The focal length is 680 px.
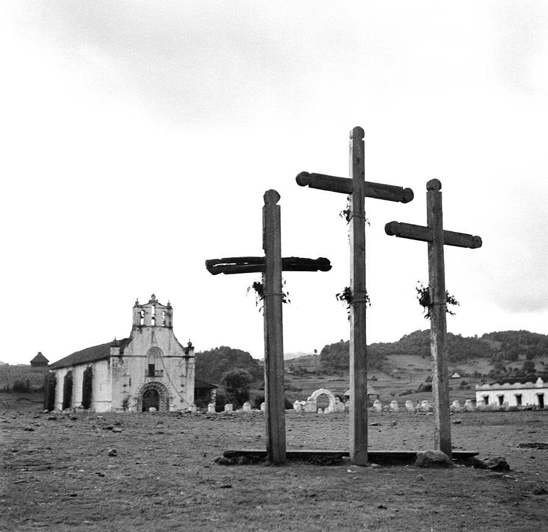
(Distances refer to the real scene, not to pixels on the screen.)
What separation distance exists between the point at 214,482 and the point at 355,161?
509 centimetres

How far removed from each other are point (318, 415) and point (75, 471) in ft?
82.3

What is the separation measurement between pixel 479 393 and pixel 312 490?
4797 cm

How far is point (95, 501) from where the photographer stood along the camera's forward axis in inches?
271

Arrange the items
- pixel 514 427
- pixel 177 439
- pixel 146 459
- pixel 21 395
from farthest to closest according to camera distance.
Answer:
pixel 21 395, pixel 514 427, pixel 177 439, pixel 146 459

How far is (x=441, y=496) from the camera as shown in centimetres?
743

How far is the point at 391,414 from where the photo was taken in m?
33.1

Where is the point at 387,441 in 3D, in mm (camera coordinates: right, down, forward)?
(2705, 4176, 16141)

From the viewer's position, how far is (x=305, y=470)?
29.1 ft

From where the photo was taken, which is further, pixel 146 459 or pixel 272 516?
pixel 146 459

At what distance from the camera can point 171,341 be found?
163 feet

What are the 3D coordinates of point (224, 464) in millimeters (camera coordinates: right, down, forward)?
(-688, 2750, 9391)

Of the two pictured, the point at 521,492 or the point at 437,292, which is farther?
the point at 437,292

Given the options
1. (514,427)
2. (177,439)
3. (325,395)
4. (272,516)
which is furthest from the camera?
(325,395)

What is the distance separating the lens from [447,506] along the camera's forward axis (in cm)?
699

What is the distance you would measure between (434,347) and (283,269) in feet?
8.51

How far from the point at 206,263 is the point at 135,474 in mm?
3149

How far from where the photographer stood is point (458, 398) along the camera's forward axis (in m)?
58.9

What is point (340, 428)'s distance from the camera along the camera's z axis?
21.3 metres

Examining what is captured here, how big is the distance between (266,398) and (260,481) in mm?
1683

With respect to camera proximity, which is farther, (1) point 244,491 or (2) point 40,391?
(2) point 40,391

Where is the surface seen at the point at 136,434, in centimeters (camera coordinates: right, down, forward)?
(-306, 372, 1502)

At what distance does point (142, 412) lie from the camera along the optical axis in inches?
1506
